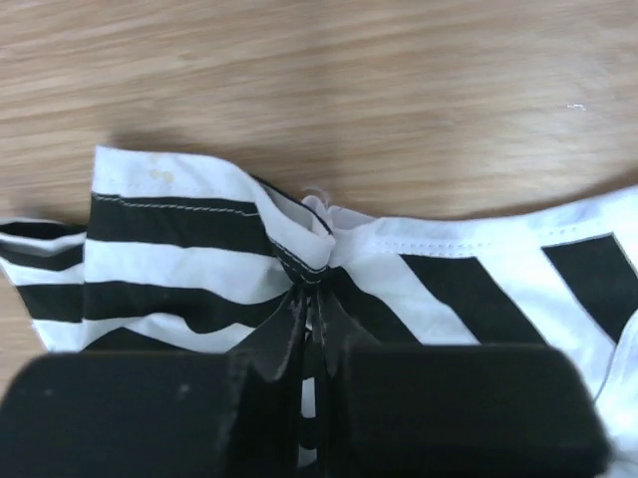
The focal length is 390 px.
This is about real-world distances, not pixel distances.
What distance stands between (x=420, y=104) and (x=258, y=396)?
10.4 centimetres

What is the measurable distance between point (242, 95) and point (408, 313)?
0.096 metres

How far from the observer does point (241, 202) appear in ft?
0.456

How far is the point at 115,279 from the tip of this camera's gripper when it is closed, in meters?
0.080

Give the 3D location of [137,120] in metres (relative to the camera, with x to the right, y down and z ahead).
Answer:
(-0.064, -0.042, 0.137)

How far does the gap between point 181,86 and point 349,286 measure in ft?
0.295

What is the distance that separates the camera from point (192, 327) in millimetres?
160

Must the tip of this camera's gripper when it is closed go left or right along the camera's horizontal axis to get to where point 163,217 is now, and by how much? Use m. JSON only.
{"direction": "left", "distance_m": 0.055}

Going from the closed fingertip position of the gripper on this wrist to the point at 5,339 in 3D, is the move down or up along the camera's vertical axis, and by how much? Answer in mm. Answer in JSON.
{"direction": "down", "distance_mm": 34}

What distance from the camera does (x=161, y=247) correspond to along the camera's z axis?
151mm

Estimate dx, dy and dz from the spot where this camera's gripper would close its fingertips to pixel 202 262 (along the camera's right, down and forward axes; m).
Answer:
(-0.042, -0.010, 0.002)

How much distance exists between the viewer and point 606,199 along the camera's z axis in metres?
0.120

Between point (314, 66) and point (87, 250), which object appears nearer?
point (314, 66)

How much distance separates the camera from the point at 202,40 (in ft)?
0.394

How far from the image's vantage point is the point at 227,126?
0.132 meters

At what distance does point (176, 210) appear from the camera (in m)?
0.144

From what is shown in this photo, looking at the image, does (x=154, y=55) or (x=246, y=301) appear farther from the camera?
(x=246, y=301)

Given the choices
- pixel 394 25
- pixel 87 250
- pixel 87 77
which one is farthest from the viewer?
pixel 87 250

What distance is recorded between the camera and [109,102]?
0.443 feet

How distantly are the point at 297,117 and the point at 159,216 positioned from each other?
0.211ft

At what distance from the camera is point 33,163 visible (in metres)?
0.152

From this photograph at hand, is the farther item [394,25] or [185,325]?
[185,325]

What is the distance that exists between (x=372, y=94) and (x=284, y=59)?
0.029 metres

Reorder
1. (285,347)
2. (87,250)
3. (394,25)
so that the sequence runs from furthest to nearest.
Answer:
(87,250) > (394,25) > (285,347)

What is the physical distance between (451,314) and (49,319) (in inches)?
6.86

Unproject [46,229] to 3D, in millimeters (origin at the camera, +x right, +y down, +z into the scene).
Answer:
(-113, -5, 160)

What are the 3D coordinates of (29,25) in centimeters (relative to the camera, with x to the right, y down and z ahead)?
(-9.5, -7.1, 12.7)
